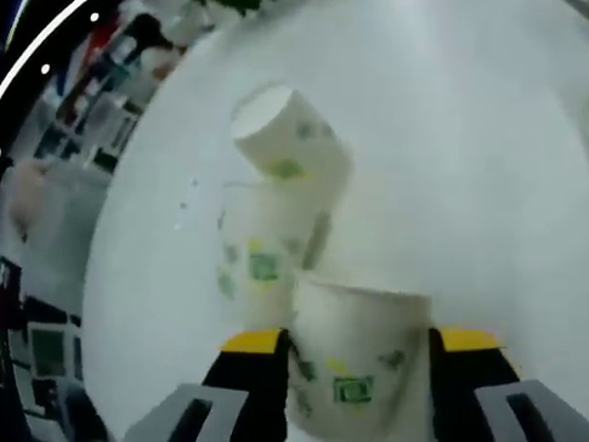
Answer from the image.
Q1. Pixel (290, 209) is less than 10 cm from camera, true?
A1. no

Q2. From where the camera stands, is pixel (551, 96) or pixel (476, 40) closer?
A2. pixel (551, 96)

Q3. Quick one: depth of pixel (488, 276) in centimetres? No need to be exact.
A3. 12 cm

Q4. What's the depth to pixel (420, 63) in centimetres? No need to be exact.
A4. 21 cm

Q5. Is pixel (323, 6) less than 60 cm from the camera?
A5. yes

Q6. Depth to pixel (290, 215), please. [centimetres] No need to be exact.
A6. 16 cm

